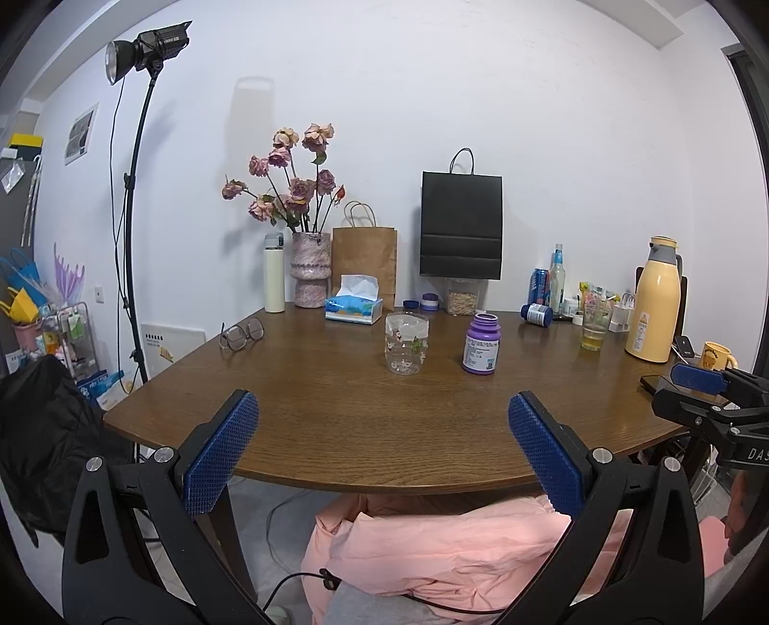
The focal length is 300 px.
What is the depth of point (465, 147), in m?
0.893
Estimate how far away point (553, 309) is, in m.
0.941
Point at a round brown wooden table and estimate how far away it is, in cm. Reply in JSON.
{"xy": [365, 423], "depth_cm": 34.2}
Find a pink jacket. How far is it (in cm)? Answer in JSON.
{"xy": [457, 543], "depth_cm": 20.6}
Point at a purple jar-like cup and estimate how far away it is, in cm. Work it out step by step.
Position in the image: (481, 342)
Endpoints: (477, 374), (487, 313)
Size in the image = √((487 - 477)² + (374 - 313)²) = 62 px
Physical size ≈ 10.5 cm
Depth = focal length · physical size / size in the image = 300 · 10.5 / 62 = 50.8 cm
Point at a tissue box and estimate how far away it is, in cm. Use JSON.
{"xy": [354, 306], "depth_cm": 76.5}
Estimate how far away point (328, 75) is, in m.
0.838
